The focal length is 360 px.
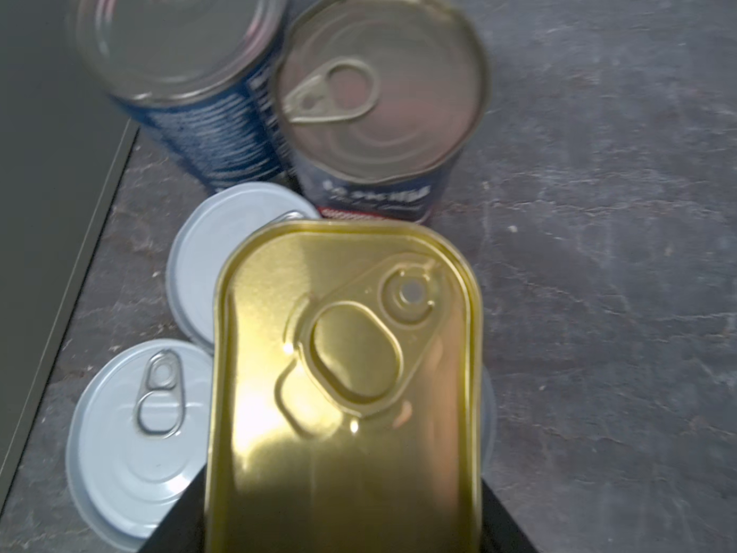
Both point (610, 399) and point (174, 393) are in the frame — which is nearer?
point (174, 393)

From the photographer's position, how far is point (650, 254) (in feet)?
0.714

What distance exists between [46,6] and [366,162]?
18.8 centimetres

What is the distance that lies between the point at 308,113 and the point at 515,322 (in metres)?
0.156

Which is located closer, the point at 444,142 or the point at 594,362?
the point at 444,142

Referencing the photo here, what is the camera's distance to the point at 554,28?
0.250 m

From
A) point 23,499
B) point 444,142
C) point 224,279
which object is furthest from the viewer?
point 23,499

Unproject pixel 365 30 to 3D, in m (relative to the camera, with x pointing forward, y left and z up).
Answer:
(0.126, 0.002, 0.083)

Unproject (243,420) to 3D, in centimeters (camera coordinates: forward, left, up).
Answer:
(7.0, 2.5, -2.7)

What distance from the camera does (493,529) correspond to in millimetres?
73

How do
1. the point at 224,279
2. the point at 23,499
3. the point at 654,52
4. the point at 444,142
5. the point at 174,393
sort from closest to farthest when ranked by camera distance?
the point at 224,279 < the point at 444,142 < the point at 174,393 < the point at 23,499 < the point at 654,52

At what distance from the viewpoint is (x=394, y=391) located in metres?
0.074

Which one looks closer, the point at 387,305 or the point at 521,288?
the point at 387,305

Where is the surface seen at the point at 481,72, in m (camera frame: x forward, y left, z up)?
(0.124, -0.038, 0.065)

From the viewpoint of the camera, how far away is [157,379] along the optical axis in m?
0.147

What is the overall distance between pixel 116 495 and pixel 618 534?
23.0cm

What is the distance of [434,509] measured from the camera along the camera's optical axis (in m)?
0.073

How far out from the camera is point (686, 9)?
252 millimetres

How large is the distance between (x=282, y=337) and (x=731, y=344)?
0.813 ft

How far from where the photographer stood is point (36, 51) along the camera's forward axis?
161mm

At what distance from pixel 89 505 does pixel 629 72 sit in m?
0.366

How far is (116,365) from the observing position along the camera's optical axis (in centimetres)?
14.7

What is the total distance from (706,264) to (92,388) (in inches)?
12.55
